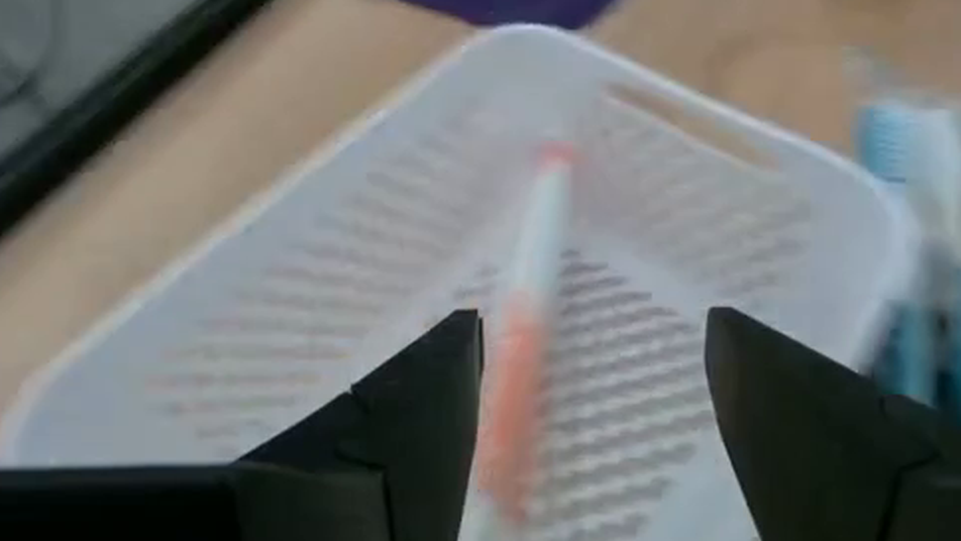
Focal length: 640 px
[request] how far do I still have to push forward to be even with the orange-and-white toothbrush at (526, 322)
A: 20.0 cm B: 6.4 cm C: 3.6 cm D: 11.3 cm
[reply] D
[request] left or right to line up w/ the orange-and-white toothbrush at (526, 322)?
A: left B: right
[reply] A
